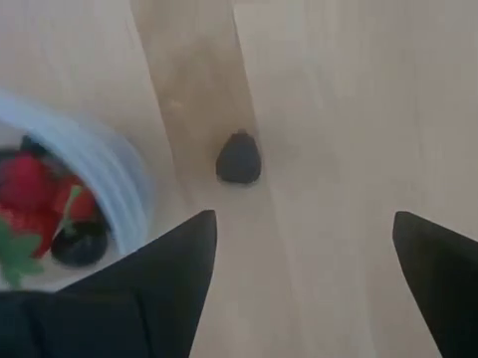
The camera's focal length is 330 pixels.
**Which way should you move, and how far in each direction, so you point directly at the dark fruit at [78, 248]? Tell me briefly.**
Move the gripper 0.100 m left and 0.028 m down.

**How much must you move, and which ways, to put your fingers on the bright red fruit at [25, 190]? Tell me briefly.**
Go 0.113 m left, 0.003 m up and 0.029 m forward.

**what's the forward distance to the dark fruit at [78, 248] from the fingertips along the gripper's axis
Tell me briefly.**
About 0.033 m.

